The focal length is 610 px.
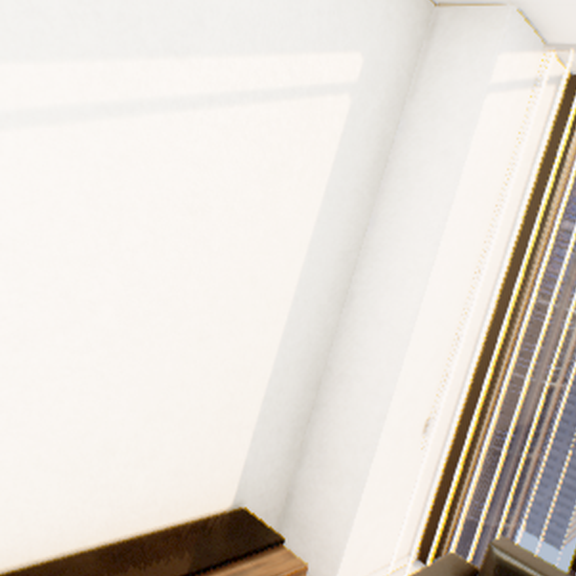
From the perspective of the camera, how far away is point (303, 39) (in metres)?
2.41

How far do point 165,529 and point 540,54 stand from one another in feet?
9.61

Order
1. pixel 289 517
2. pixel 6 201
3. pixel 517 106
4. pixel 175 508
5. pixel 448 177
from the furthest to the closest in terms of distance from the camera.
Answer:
pixel 289 517, pixel 517 106, pixel 448 177, pixel 175 508, pixel 6 201

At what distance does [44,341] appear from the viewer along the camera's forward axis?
77.1 inches

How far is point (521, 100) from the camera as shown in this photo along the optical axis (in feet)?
10.3

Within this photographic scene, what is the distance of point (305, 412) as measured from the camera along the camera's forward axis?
3255 millimetres

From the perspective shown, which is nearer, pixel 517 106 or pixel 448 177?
pixel 448 177

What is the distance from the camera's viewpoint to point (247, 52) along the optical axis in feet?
7.26

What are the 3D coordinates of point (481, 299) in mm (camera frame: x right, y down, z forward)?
(1072, 50, 3517)

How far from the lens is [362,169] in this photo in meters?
2.98

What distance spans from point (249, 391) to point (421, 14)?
2010 mm

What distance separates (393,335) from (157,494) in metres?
1.30

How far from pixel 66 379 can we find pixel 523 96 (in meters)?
2.59

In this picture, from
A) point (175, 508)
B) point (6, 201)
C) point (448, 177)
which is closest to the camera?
point (6, 201)

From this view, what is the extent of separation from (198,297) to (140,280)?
0.30 m

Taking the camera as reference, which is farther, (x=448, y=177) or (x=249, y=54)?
(x=448, y=177)

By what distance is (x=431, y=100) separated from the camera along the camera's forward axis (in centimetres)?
300

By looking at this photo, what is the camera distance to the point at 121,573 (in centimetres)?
230

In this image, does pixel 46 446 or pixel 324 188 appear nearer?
pixel 46 446

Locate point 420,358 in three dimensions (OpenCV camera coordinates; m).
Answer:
(0.65, 0.34, 3.15)

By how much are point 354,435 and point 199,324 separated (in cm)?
112

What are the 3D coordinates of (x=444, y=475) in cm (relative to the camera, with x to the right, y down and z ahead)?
(92, 110, 383)

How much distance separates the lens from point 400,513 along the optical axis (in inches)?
139
